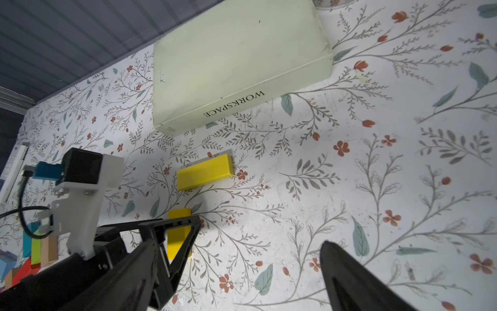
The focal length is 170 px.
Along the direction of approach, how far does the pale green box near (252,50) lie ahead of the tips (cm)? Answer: About 21.7 centimeters.
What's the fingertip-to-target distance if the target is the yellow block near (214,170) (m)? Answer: About 0.160 meters.
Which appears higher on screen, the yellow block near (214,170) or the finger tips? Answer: The yellow block near (214,170).
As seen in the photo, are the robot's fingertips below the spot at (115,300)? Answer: No.
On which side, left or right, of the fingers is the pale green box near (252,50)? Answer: Right.
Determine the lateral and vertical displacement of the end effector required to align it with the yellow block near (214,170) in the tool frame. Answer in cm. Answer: Left 3.9 centimeters and down 4.3 centimeters.
